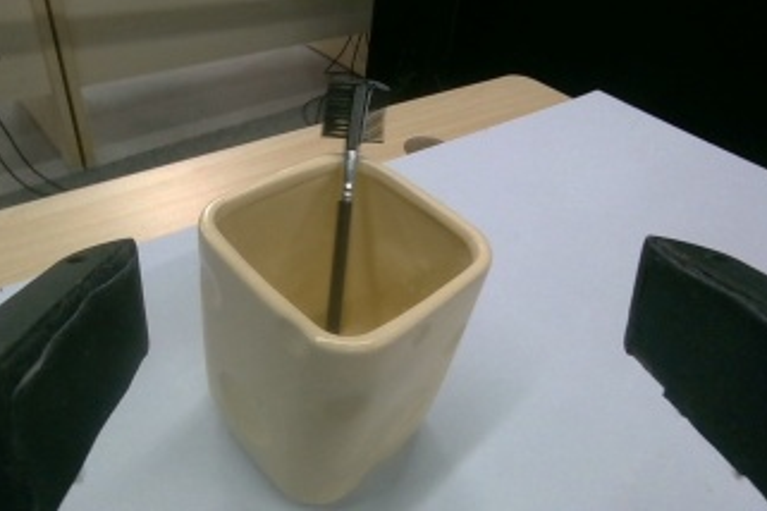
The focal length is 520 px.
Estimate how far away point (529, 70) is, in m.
1.227
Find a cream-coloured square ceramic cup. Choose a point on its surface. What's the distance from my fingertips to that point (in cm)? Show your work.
Where the fingertips would meet: at (377, 258), depth: about 11.4 cm
Cream-coloured square ceramic cup: at (323, 397), depth: about 15.1 cm
Ahead = object depth - fingertip depth = 15.1 - 11.4 = 3.7 cm
Right of the fingertips: about -1.2 cm
Down from the fingertips: about 4.3 cm
Total distance = sqrt(ahead^2 + right^2 + down^2) = sqrt(3.7^2 + (-1.2)^2 + 4.3^2) = 5.8 cm
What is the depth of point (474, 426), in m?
0.245
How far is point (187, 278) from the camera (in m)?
0.295
